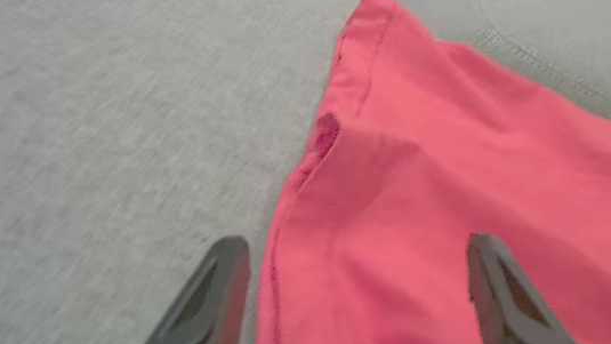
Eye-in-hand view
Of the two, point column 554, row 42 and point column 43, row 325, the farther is point column 554, row 42.
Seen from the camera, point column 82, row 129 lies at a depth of 17.4 cm.
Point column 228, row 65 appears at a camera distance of 22.4 cm.
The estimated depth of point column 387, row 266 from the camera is 16.0 cm.
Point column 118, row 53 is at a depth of 20.5 cm.
